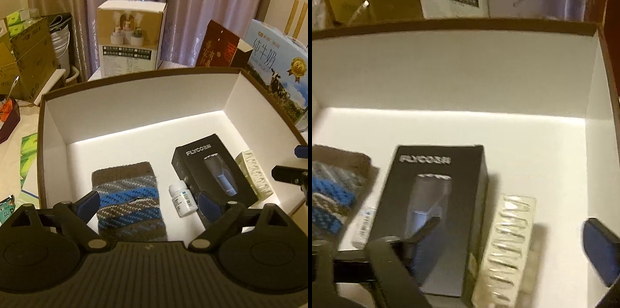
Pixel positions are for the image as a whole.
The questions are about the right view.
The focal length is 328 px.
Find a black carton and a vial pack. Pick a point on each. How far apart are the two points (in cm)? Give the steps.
Black carton: at (436, 206), depth ~ 23.5 cm
Vial pack: at (510, 250), depth ~ 21.4 cm
Difference across the image ~ 6.1 cm
Depth difference = 23.5 - 21.4 = 2.1 cm
Distance = sqrt(difference across the image**2 + depth difference**2) = sqrt(6.1**2 + 2.1**2) = 6.5 cm
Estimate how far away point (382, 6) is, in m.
0.97
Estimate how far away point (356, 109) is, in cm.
37.1
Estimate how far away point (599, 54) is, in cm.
26.0
